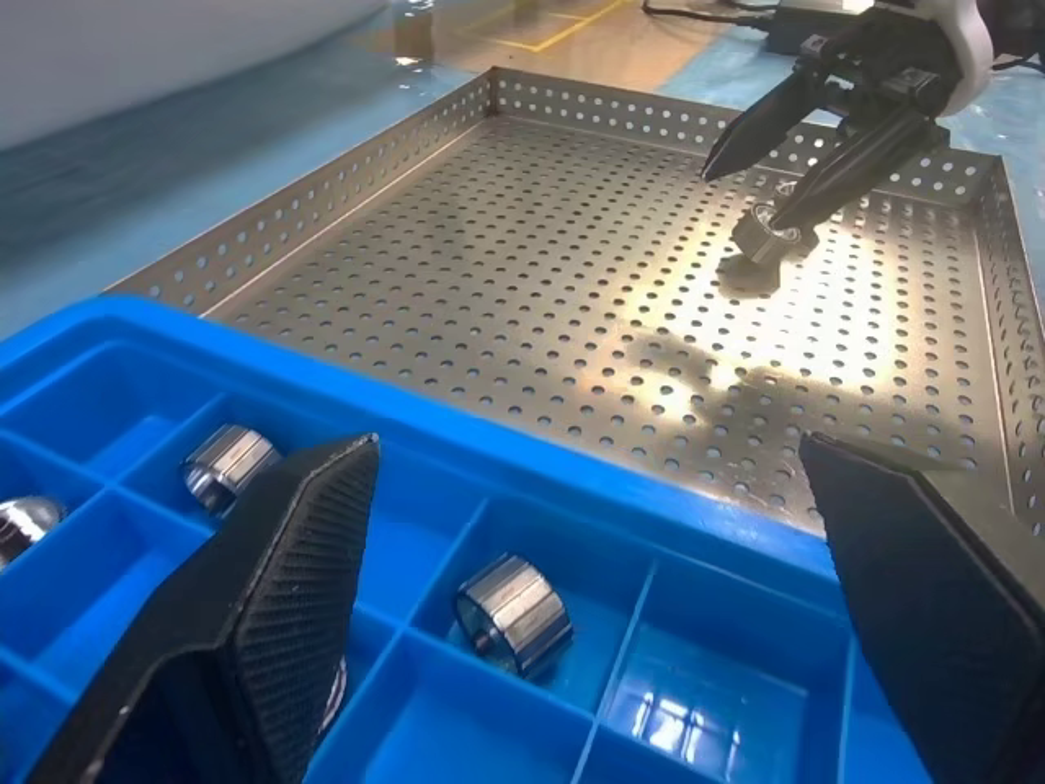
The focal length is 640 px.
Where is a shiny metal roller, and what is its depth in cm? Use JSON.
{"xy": [510, 611], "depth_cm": 18.5}
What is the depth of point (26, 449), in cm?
21.7
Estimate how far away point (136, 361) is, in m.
0.255
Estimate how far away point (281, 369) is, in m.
0.230
